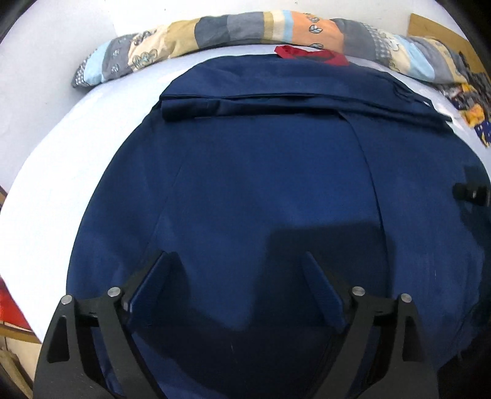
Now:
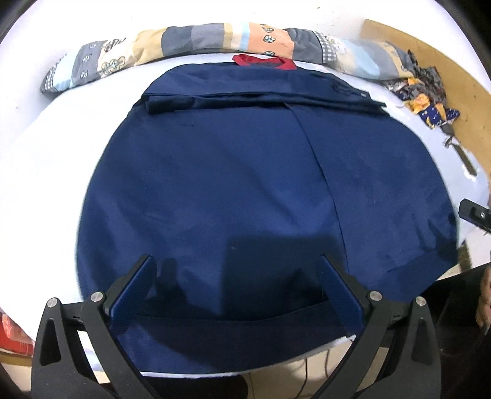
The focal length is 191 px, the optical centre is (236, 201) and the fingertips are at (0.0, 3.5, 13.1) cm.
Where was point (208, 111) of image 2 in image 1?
[237, 120]
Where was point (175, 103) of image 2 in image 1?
[194, 109]
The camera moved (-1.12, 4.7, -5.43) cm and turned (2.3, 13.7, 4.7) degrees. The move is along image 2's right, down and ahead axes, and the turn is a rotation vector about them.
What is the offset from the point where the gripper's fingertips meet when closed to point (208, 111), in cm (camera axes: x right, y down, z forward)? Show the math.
In image 1: (237, 120)
Lens distortion: too large to triangulate
Depth by eye ≈ 23.5 cm
Right of the camera ≈ -3.8 cm
Down from the camera ≈ -12.1 cm
Offset = (right, down, depth) - fingertips = (-3.8, -12.1, 23.5) - (0.0, 3.5, 13.1) = (-3.8, -15.6, 10.4) cm
Between the fingers? no
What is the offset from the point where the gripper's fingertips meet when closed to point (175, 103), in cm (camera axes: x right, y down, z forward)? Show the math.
In image 1: (194, 109)
Lens distortion: too large to triangulate
Depth by eye ≈ 23.2 cm
Right of the camera ≈ -8.7 cm
Down from the camera ≈ -13.8 cm
Offset = (right, down, depth) - fingertips = (-8.7, -13.8, 23.2) - (0.0, 3.5, 13.1) = (-8.7, -17.3, 10.1) cm
Between the fingers? no
